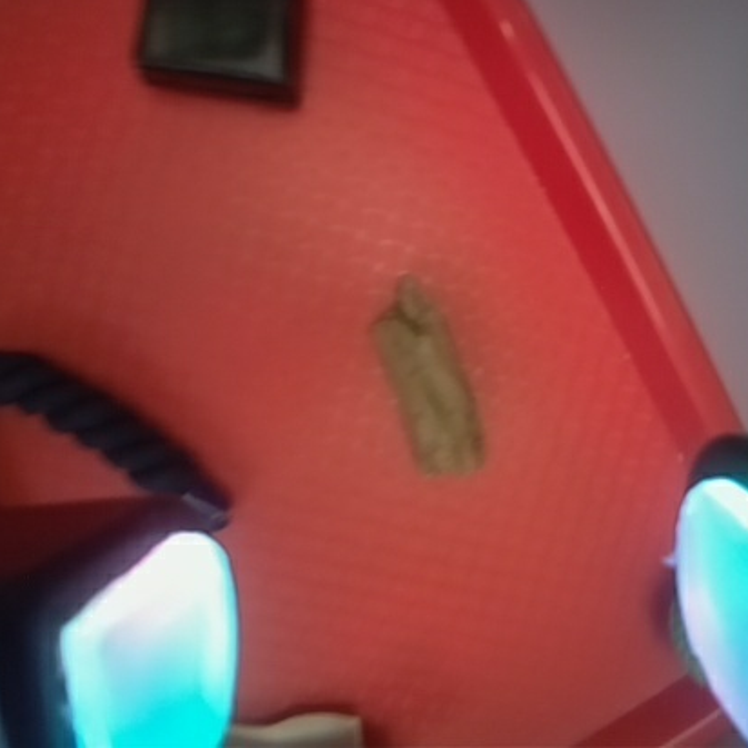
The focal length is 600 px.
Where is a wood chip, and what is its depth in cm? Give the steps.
Location: (431, 382)
Edges: (396, 291), (461, 474)
Span in the image = sqrt((461 - 396)**2 + (474 - 291)**2) = 194 px
Real span ~ 6.1 cm
Depth = focal length * real span / span in the image = 600 * 6.1 / 194 = 18.9 cm
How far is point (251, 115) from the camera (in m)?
0.182
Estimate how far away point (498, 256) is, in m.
0.195
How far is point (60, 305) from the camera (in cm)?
17.9
